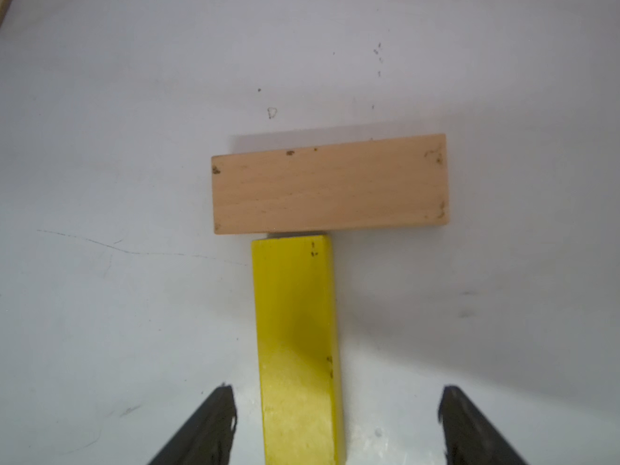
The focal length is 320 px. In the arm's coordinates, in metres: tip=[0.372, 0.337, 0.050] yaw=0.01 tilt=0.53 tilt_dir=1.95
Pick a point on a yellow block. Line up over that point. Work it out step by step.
Yellow block: pixel (296, 359)
Where the gripper would land: (354, 363)
Offset right in the picture: about -0.020 m
Offset up in the picture: about 0.004 m
Picture right, in the arm's axes = (cos(yaw), sin(yaw)) = (cos(0.01), sin(0.01)) = (1.000, 0.010)
Picture up, in the arm's axes = (-sin(yaw), cos(yaw)) = (-0.010, 1.000)
Move = offset right * picture right + offset up * picture up = -0.020 * (1.000, 0.010) + 0.004 * (-0.010, 1.000) = (-0.020, 0.004) m
Target = tip + move = (0.372, 0.337) + (-0.020, 0.004) = (0.352, 0.341) m
Distance to move = sqrt((-0.020)^2 + 0.004^2) = 0.02040 m
Lined up to begin with (within 0.02 m)? 0.02040 >= 0.02, so no
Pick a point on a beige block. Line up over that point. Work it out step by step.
Beige block: pixel (329, 185)
Where the gripper would land: (354, 363)
Offset right in the picture: about -0.006 m
Offset up in the picture: about 0.066 m
Picture right, in the arm's axes = (cos(yaw), sin(yaw)) = (cos(0.01), sin(0.01)) = (1.000, 0.010)
Picture up, in the arm's axes = (-sin(yaw), cos(yaw)) = (-0.010, 1.000)
Move = offset right * picture right + offset up * picture up = -0.006 * (1.000, 0.010) + 0.066 * (-0.010, 1.000) = (-0.007, 0.066) m
Target = tip + move = (0.372, 0.337) + (-0.007, 0.066) = (0.365, 0.403) m
Distance to move = sqrt((-0.007)^2 + 0.066^2) = 0.066 m
Lined up to begin with (within 0.02 m)? 0.066 >= 0.02, so no
